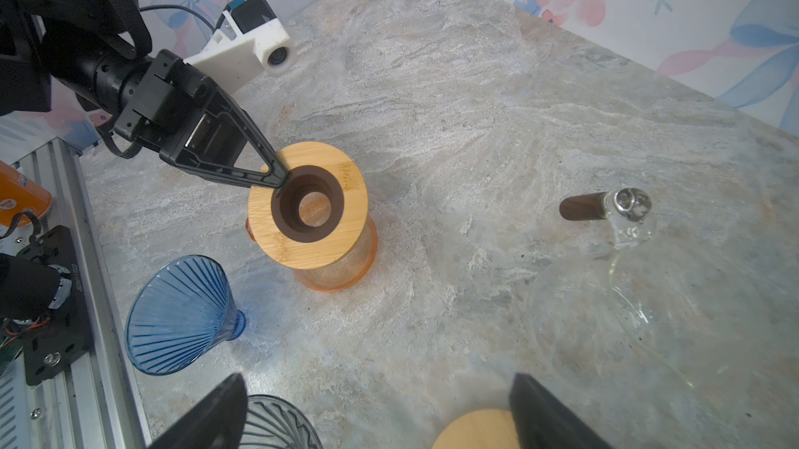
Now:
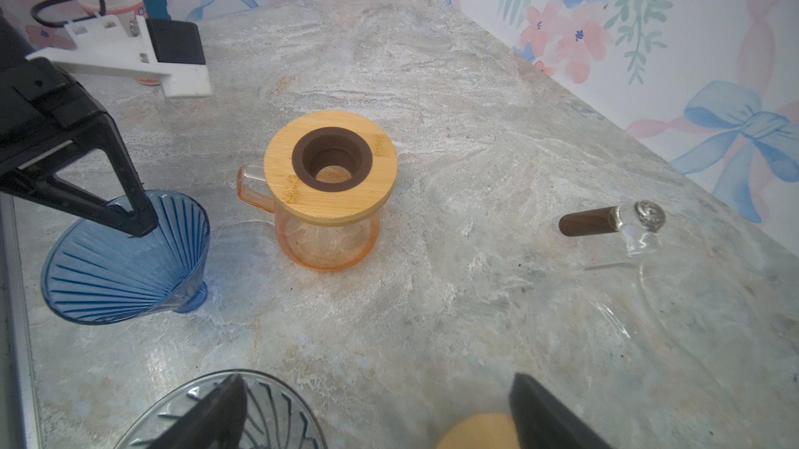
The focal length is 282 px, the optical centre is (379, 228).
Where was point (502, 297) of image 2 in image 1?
[504, 291]
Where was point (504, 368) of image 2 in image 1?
[506, 362]
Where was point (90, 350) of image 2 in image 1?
[171, 374]
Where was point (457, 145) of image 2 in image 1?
[453, 137]
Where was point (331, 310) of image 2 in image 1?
[343, 324]
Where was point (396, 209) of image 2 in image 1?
[395, 219]
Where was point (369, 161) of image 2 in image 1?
[340, 198]
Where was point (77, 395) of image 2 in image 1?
[168, 408]
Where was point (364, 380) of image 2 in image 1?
[375, 383]
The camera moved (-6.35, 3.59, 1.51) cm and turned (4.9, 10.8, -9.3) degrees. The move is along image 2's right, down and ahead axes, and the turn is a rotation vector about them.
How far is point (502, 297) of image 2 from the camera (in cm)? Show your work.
Same point in image 1: (504, 291)
Lens distortion: small
Without the rotation = (504, 291) rotated by (-4.9, -10.8, 9.3) degrees = (434, 327)
Disparity in x = 434 - 502 = -68 px
Pixels from centre = 434 - 379 = 55 px
Depth = (focal length * move right - pixels from centre * move ahead) / disparity = (282 * (-6.35) - 55 * 1.51) / (-68) = (-1790.7 - 83.05) / (-68) = -1873.75 / (-68) = 27.6 cm
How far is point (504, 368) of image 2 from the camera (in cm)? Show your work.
Same point in image 1: (506, 362)
Lens distortion: small, but non-square pixels can throw off triangulation
Depth ~ 24.6 cm
